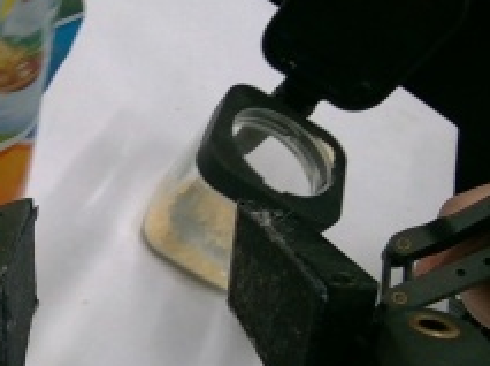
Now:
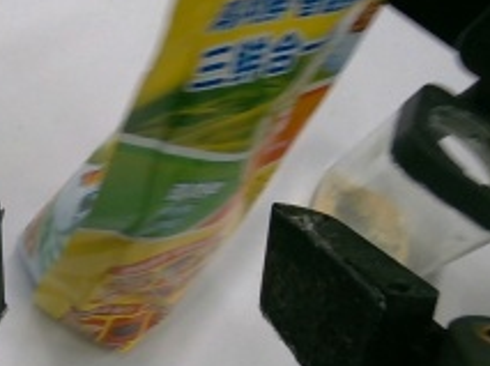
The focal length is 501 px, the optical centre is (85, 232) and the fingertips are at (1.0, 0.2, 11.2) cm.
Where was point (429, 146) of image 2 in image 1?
[229, 160]
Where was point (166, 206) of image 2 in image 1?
out of view
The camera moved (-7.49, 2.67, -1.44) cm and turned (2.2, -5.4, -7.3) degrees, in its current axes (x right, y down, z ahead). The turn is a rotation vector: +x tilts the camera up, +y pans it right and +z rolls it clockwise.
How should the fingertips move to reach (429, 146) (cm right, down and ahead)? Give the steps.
In image 1: (229, 160)
Lens distortion: small
With the camera's turn undone = (229, 160) rotated by (-2.2, 5.4, 7.3) degrees = (288, 200)
Disparity in x = 288 - 429 = -141 px
Pixels from centre = 288 - 85 = 203 px
Depth = (focal length * move right - pixels from centre * move ahead) / disparity = (501 * (-7.49) - 203 * (-1.44)) / (-141) = (-3752.49 - (-292.32)) / (-141) = -3460.17 / (-141) = 24.5 cm
Right of the camera ≈ 17.0 cm
Down from the camera ≈ -4.3 cm
From the fingertips = (right, down, depth) - fingertips = (17.0, -4.3, 24.5) - (1.0, 0.2, 11.2) = (16.0, -4.5, 13.3) cm
Would the fingertips close on that exact spot? no
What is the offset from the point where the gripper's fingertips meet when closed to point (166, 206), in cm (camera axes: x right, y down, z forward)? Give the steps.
In image 1: out of view, so can't triangulate
Depth ≈ 11.8 cm
Right of the camera = (x - centre x) * depth / focal length = (166 - 85) * 11.8 / 501 = 1.9 cm
Down from the camera = (y - centre y) * depth / focal length = (206 - 232) * 11.8 / 501 = -0.6 cm
From the fingertips = (right, down, depth) - fingertips = (1.9, -0.6, 11.8) - (1.0, 0.2, 11.2) = (0.9, -0.8, 0.6) cm
Would the fingertips close on that exact spot? maybe
